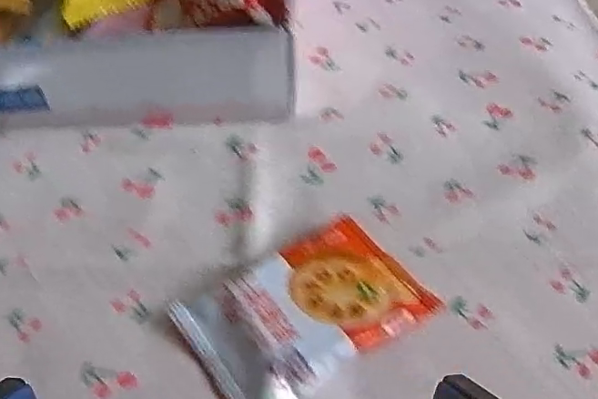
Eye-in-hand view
- i need the depth for the orange-and-white biscuit packet at 333,297
I need it in cm. Just the number.
= 21.0
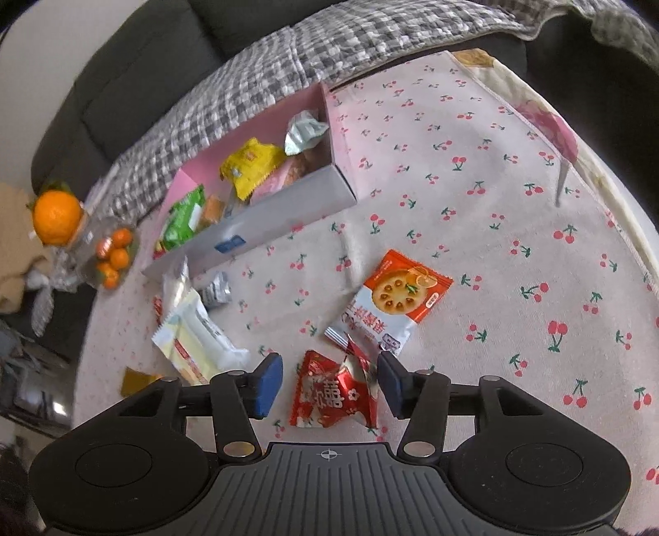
- i need the depth for the cherry-print cloth at 550,304
I need it in cm. Just the number.
= 14.1
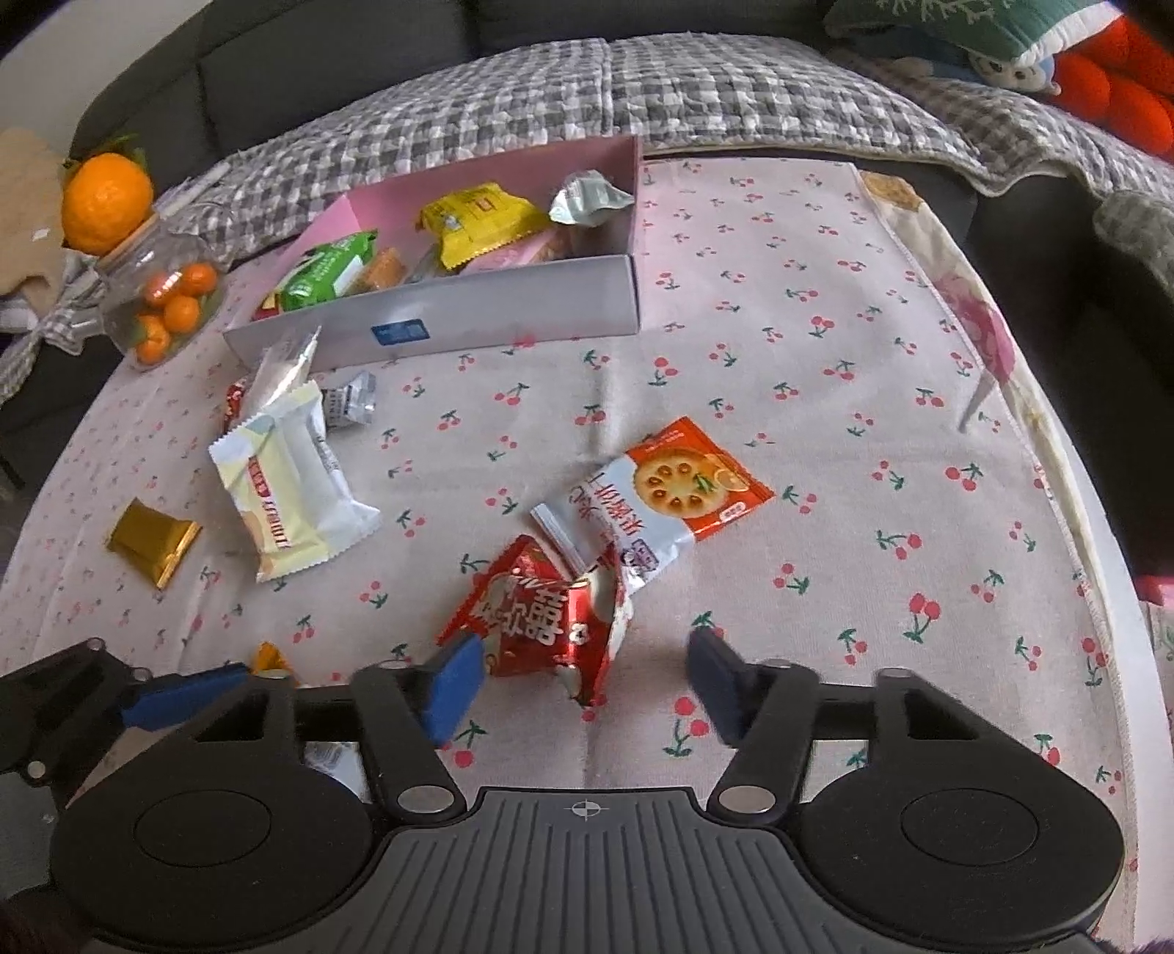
- i need the depth for the cherry-print cloth at 915,538
I need it in cm. Just the number.
= 17.2
